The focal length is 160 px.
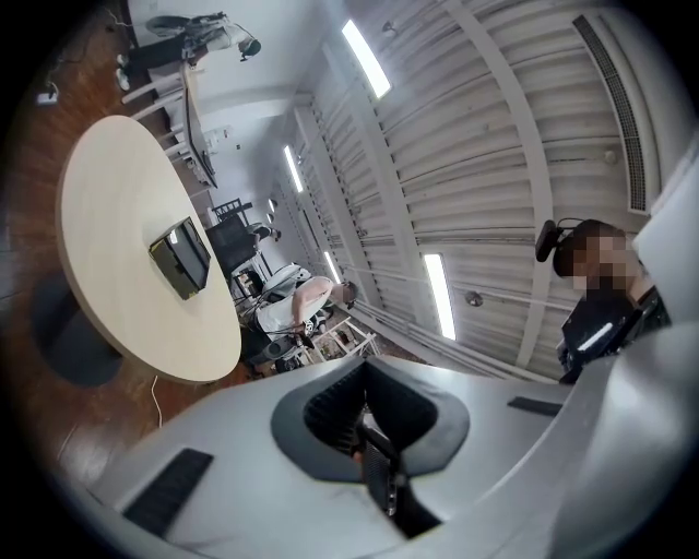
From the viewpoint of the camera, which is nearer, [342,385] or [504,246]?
[342,385]

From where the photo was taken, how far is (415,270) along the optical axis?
2.634m

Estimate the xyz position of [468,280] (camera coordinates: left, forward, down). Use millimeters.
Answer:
(-1511, 2085, 69)

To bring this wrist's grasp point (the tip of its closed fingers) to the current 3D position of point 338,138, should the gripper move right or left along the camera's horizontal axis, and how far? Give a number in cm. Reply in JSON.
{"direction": "left", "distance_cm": 44.4}

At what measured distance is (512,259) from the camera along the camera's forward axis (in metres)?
1.461

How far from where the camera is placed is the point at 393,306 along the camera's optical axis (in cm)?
388.0

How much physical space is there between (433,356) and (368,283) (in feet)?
7.108

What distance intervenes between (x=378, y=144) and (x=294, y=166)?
7.558 feet

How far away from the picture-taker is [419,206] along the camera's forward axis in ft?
7.088

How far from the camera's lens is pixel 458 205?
1719 millimetres

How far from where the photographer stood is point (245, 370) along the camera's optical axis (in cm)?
160.7

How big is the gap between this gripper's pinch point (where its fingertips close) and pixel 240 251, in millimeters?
1849

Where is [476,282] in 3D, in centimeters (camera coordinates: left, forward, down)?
(-159.0, 198.8, 9.7)

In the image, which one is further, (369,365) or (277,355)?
(277,355)

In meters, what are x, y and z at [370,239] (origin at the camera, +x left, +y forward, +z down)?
(-0.200, 3.372, -0.748)

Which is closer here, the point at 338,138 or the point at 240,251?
the point at 240,251

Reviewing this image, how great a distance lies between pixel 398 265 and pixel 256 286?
268.7cm

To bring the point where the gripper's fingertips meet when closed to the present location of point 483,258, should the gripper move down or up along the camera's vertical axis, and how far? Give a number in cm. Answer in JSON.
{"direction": "up", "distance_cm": 26.7}

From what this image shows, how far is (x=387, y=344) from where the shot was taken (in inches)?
141.23

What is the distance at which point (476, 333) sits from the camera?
2.226 meters

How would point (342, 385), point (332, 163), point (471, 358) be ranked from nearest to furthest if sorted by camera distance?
point (342, 385)
point (471, 358)
point (332, 163)

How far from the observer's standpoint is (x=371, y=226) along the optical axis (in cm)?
313.9

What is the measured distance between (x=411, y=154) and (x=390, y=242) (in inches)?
59.29

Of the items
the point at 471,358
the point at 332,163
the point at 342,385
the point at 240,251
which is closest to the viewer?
the point at 342,385

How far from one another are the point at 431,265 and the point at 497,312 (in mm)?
1251

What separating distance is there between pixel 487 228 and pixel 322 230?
12.995 feet

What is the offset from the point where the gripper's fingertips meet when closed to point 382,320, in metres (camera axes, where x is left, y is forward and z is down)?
(-0.515, 3.754, 1.045)
